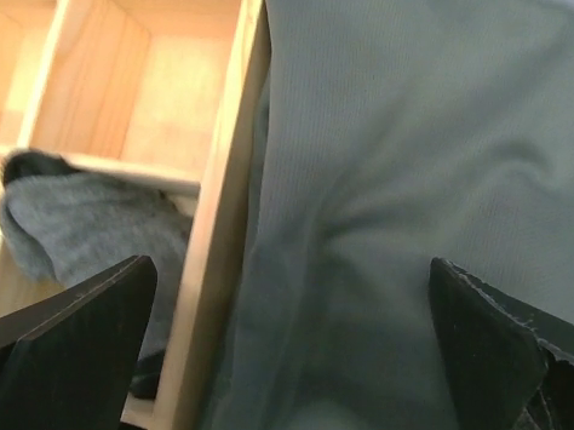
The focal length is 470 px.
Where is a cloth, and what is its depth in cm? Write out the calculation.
Position in the image: (70, 223)
Endpoints: (63, 284), (137, 185)
Size in the image = √((137 − 63)² + (284 − 185)²) = 124 px
True size ≈ 4.0 cm
Distance from the camera = focal length × true size ÷ size in the image = 470 × 4.0 ÷ 124 = 15.2 cm
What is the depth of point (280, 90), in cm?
15.3
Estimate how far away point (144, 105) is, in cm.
20.7
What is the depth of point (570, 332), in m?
0.088
